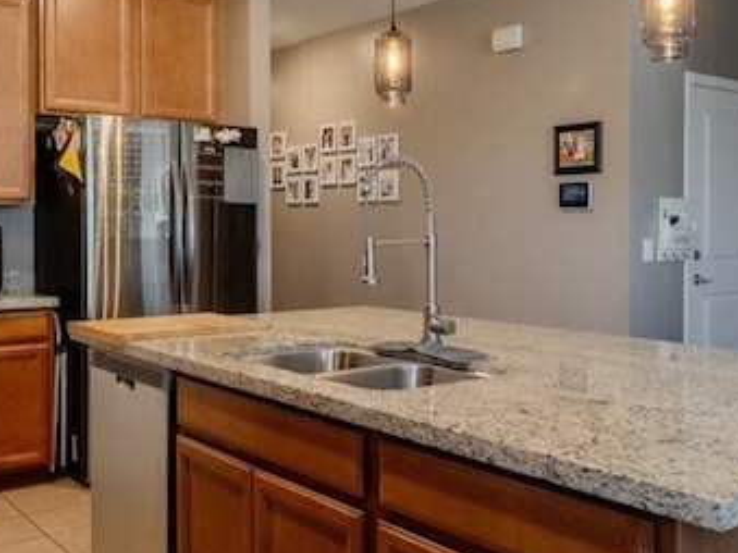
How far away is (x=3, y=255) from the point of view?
14.9ft

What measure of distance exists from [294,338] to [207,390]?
0.44m

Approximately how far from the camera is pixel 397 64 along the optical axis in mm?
3052

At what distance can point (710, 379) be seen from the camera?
184cm

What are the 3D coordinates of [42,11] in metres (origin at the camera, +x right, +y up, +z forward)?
(-1.60, 1.30, 4.32)

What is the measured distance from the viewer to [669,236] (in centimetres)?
458

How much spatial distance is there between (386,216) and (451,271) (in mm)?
837

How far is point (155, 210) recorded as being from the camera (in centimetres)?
427

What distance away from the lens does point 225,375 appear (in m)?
2.11

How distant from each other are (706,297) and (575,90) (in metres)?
1.42

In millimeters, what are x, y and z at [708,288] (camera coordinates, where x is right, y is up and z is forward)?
(1962, -69, 4869)

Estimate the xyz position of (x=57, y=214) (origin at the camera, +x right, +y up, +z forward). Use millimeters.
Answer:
(-1516, 305, 4309)

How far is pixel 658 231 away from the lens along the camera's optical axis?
452 centimetres

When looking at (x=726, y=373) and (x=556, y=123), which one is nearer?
(x=726, y=373)

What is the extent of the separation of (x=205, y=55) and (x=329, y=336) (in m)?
2.65

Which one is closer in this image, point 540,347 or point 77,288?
point 540,347

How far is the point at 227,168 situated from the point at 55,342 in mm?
1194

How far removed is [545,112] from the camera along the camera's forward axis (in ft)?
15.7

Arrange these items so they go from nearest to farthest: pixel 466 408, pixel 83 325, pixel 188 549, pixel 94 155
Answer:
pixel 466 408 → pixel 188 549 → pixel 83 325 → pixel 94 155

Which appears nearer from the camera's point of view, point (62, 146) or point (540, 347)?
point (540, 347)

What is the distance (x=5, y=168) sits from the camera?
4.29 meters

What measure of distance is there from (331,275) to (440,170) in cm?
135

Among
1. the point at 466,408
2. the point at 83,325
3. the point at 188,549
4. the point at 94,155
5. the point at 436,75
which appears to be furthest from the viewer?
the point at 436,75
